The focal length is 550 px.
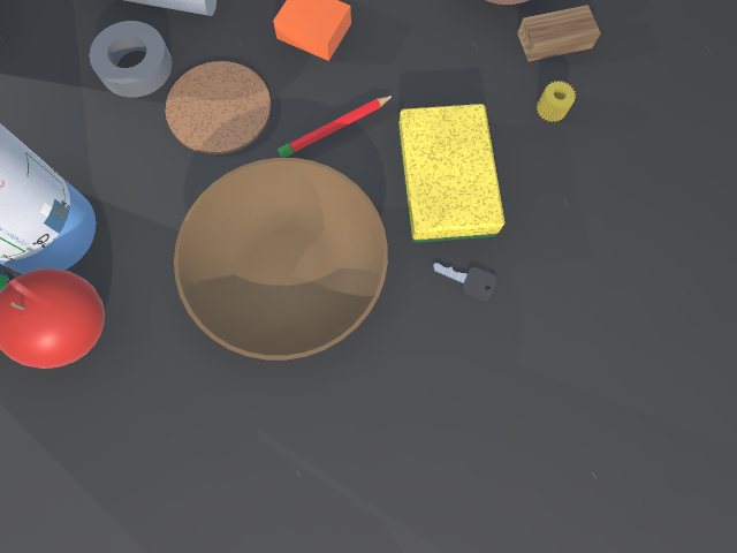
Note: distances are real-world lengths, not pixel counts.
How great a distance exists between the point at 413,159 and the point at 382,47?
4.99 inches

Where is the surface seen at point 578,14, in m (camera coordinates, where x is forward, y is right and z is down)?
(0.470, 0.181, -0.225)

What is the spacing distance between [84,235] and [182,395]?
14.3cm

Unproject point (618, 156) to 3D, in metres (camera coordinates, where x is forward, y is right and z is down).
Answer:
(0.453, 0.208, -0.100)

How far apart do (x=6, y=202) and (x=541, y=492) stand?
15.45 inches

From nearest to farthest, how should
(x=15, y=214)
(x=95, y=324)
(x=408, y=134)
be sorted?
(x=15, y=214) → (x=95, y=324) → (x=408, y=134)

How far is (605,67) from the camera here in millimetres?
477

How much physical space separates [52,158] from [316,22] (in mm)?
243

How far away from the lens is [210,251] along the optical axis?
40.8cm

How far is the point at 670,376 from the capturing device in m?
0.40

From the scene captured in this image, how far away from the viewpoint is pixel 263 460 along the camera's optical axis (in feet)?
1.25

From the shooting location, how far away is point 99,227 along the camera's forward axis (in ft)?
1.40

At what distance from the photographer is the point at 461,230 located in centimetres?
41.1

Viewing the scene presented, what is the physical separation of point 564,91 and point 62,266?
0.42 metres

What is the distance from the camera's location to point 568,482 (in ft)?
1.25

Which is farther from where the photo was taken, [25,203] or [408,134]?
[408,134]

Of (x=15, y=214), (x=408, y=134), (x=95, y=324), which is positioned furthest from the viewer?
(x=408, y=134)

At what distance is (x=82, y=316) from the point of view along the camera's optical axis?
0.36 meters

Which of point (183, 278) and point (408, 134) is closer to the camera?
point (183, 278)

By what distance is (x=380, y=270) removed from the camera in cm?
38.6

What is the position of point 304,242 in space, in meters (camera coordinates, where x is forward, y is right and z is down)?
(0.423, -0.049, -0.026)

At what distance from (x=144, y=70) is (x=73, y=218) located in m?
0.14

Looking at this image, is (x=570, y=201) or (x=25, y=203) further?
(x=570, y=201)
